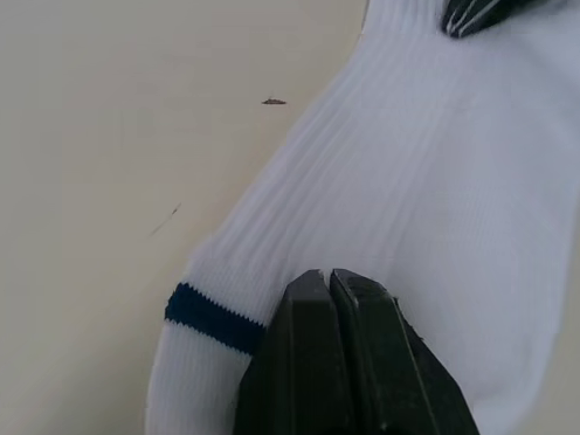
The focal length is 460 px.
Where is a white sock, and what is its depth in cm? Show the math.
Location: (430, 178)
Endpoints: (252, 185), (562, 296)
Size in the image = √((562 − 252)² + (296 − 185)²) = 329 px
Real size ≈ 7.9 cm
Depth = focal length × real size ÷ size in the image = 460 × 7.9 ÷ 329 = 11.0 cm
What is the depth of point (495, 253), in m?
0.109
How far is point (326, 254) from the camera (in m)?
0.100
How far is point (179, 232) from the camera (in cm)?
10.9
